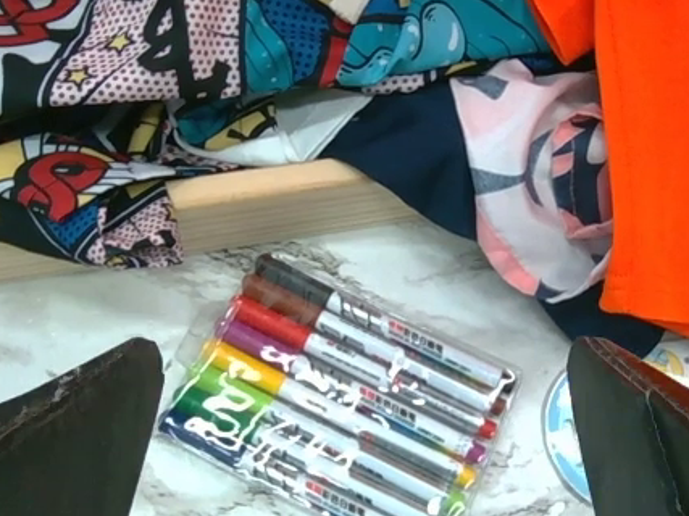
| depth difference (pixel (197, 270) farther than pixel (631, 102)) | 2.8 inches. |
| depth difference (pixel (362, 291) farther than pixel (609, 0)) | 2.8 inches. |
| direct distance pixel (631, 102)–pixel (302, 218) | 6.5 inches. |
| point-to-point distance pixel (609, 0)–pixel (252, 444) | 10.0 inches. |
| depth of pixel (586, 116) | 12.7 inches. |
| depth to pixel (302, 218) | 13.9 inches. |
